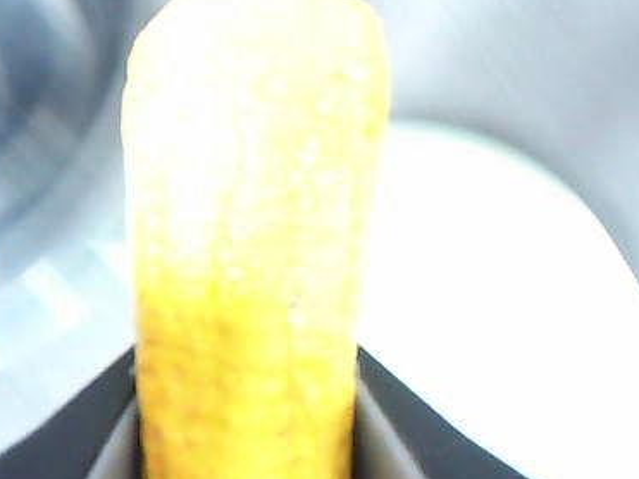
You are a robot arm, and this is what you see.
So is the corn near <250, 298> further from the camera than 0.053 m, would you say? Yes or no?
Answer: Yes
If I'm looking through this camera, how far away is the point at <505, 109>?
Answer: 0.356 m
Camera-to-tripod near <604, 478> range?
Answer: Tripod not visible
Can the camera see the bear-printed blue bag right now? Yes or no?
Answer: No
